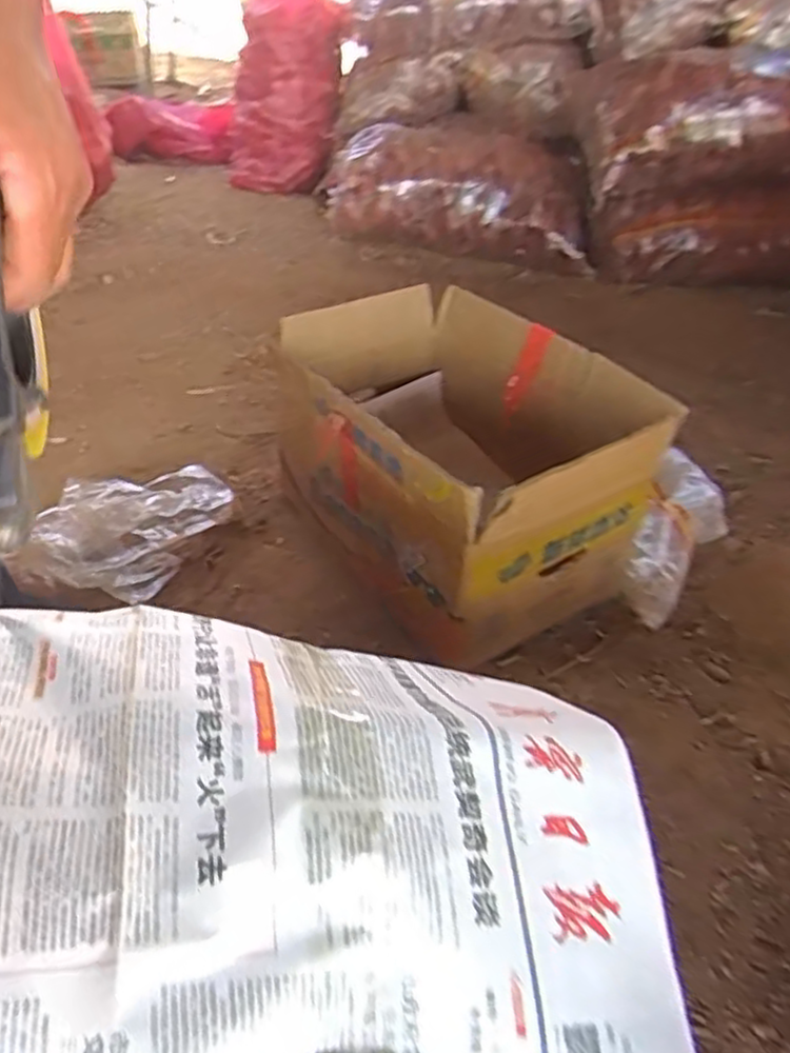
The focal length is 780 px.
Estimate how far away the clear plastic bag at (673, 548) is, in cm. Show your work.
Edges: (702, 469), (645, 627)
Actual size ≈ 22.3 cm
Size in pixels = √((702 − 645)² + (627 − 469)²) = 168 px
Depth = focal length × actual size / size in pixels = 780 × 22.3 / 168 = 103.5 cm
